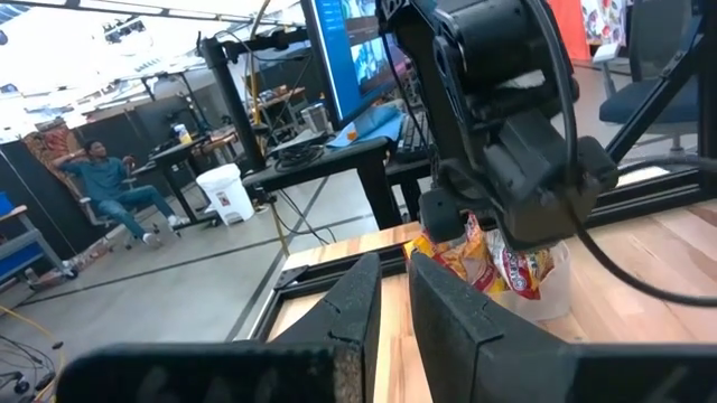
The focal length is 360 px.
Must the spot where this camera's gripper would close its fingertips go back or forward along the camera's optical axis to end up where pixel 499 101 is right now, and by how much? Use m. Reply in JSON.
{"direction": "forward", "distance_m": 0.141}

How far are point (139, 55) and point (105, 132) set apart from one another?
112.2 centimetres

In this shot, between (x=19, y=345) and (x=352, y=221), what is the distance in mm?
2798

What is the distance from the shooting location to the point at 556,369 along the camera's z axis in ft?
0.13

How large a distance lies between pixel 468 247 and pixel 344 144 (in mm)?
624

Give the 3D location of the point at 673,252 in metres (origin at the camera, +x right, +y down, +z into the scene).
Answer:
(0.401, 0.061, 0.461)

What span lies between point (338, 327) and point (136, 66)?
5836 mm

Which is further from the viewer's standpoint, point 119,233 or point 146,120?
point 119,233

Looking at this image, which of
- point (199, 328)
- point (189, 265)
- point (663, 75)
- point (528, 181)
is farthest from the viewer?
point (189, 265)

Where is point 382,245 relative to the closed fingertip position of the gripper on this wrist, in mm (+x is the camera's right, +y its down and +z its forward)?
(31, 61, 607)

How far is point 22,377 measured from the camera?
244.6cm

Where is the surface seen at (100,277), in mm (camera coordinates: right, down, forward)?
(-2854, 788, 3926)

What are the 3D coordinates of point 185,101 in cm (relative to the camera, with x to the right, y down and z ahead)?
(-215.9, -127.2, 442.5)

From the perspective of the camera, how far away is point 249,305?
7.719 feet

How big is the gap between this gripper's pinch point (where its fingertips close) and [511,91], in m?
0.20

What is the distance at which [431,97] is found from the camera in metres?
0.45

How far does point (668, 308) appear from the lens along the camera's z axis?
15.52 inches

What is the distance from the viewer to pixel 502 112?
0.25 metres

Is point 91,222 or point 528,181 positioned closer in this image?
point 528,181

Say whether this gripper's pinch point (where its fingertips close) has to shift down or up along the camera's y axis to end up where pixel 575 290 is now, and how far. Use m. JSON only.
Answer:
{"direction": "down", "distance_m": 0.090}

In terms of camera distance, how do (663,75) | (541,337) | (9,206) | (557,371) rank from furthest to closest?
(9,206)
(663,75)
(541,337)
(557,371)

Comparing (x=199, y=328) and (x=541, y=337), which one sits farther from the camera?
(x=199, y=328)

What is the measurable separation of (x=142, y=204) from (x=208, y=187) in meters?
0.95

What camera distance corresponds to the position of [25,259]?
385.7cm

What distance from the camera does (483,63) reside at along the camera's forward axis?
246mm

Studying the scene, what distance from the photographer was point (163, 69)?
15.747 ft

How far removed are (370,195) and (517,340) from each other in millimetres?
961
